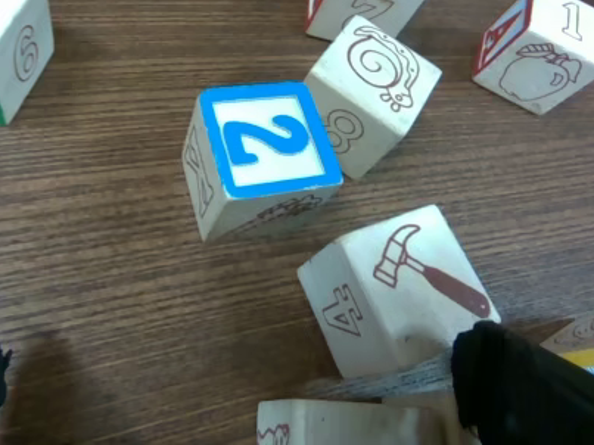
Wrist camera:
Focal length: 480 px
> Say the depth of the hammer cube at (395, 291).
4.1 in from the camera.
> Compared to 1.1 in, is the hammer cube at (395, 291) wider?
yep
